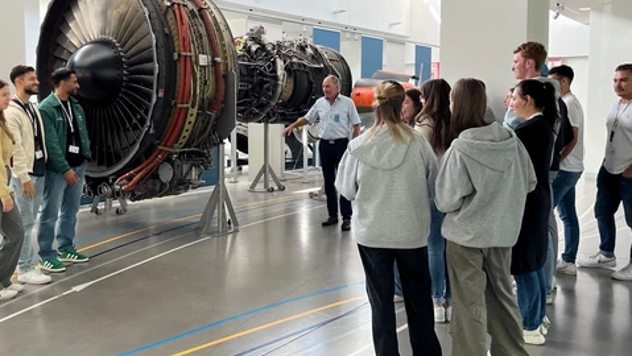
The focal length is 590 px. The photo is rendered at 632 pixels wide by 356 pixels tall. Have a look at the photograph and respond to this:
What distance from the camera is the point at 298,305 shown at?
3.97 m

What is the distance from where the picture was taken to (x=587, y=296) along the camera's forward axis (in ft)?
13.7

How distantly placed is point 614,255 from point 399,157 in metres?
3.21

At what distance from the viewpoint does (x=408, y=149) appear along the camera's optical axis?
2688 mm

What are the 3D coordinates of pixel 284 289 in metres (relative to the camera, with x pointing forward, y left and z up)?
(4.32, 0.23, -0.82)

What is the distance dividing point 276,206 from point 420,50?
951cm

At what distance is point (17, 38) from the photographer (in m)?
6.91

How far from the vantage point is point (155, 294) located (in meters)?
4.20

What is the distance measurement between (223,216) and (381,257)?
3.73 metres

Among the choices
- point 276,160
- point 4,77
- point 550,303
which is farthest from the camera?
point 276,160

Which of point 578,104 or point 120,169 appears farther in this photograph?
point 120,169

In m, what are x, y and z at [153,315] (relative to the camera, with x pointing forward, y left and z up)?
(3.76, 1.04, -0.89)

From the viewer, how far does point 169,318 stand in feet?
12.2

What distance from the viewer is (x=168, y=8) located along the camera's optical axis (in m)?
5.12

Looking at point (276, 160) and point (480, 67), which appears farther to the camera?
point (276, 160)

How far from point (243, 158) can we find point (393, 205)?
10264mm

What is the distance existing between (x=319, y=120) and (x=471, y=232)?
4269mm

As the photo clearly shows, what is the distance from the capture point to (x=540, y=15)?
4.47 m

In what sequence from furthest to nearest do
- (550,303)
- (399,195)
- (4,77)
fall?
1. (4,77)
2. (550,303)
3. (399,195)

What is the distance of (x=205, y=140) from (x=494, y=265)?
11.9 feet

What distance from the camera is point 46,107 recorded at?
4.50 meters

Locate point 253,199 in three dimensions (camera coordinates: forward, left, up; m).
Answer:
(8.60, 0.91, -0.32)

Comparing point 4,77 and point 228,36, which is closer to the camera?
point 228,36
